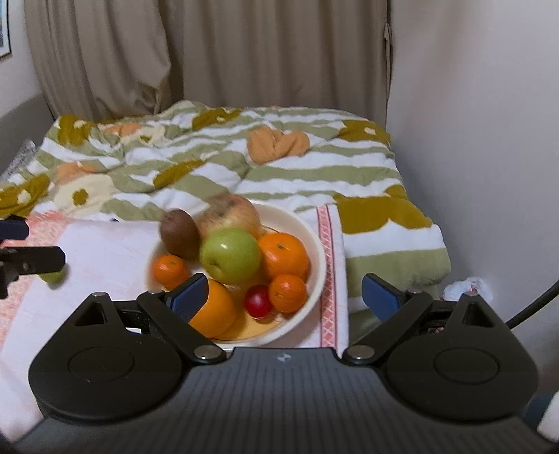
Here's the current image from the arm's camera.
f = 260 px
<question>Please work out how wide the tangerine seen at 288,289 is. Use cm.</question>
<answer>The tangerine seen at 288,289: about 3.4 cm.</answer>
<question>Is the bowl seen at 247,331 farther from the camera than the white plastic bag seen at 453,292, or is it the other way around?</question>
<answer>The white plastic bag, by depth.</answer>
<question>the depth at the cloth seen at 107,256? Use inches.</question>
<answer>The camera is 12.2 in from the cloth seen at 107,256.</answer>
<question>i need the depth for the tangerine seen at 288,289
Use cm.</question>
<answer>About 22.3 cm from the camera.</answer>
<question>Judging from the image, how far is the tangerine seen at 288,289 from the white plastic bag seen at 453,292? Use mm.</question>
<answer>approx 535 mm</answer>
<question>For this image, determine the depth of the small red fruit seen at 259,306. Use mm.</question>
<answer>Somewhere near 233 mm.</answer>
